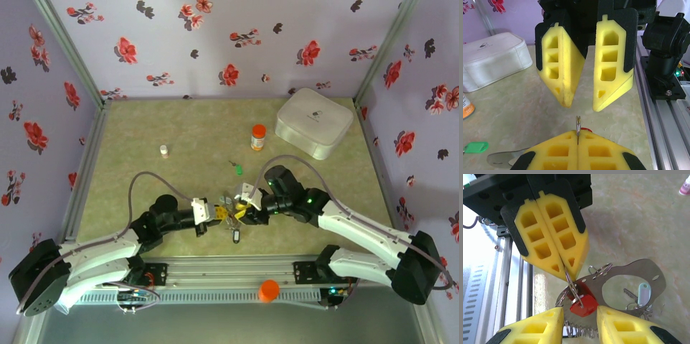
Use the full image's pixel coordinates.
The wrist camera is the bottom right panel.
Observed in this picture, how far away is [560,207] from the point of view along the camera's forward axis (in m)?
0.096

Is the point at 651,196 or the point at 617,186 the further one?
the point at 617,186

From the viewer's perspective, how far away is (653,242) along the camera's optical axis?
29.7 cm

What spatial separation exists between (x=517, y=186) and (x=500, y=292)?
238 millimetres

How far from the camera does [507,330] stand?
64 millimetres

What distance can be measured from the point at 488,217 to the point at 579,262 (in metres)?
0.088

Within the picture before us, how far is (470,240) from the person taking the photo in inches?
13.58

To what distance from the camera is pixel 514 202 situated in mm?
97

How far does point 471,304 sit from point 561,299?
251 millimetres

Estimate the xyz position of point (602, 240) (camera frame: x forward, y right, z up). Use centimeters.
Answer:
(31.1, 5.6, 4.2)

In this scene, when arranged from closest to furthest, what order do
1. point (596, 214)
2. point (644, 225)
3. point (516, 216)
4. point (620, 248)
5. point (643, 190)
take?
1. point (516, 216)
2. point (620, 248)
3. point (644, 225)
4. point (596, 214)
5. point (643, 190)

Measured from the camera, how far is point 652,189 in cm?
37.7

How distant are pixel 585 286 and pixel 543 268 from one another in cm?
3.7

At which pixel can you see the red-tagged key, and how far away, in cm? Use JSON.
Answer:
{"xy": [584, 303], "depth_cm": 10.7}

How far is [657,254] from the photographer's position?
282mm

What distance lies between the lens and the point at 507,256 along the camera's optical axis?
31.3 cm

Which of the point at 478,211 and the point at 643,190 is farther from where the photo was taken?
the point at 643,190

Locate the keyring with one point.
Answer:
[648,269]

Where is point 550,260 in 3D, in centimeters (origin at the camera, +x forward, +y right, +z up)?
(9.7, -1.9, 0.0)
